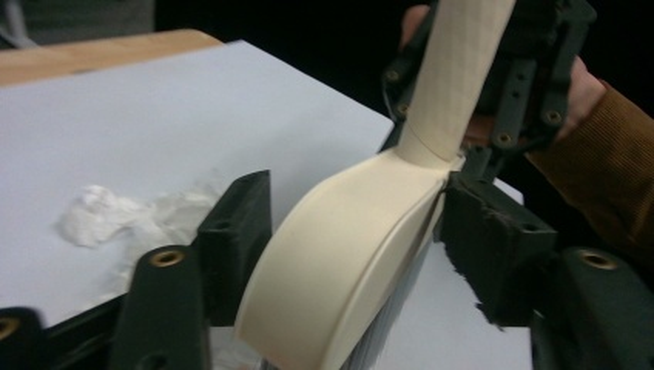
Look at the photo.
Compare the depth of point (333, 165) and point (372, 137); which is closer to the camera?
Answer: point (333, 165)
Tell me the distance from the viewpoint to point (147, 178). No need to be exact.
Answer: about 27 cm
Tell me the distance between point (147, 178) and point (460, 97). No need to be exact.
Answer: about 25 cm
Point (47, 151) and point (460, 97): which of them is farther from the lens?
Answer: point (47, 151)
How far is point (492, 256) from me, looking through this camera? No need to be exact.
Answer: about 8 cm
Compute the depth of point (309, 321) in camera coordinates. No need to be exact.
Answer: about 8 cm
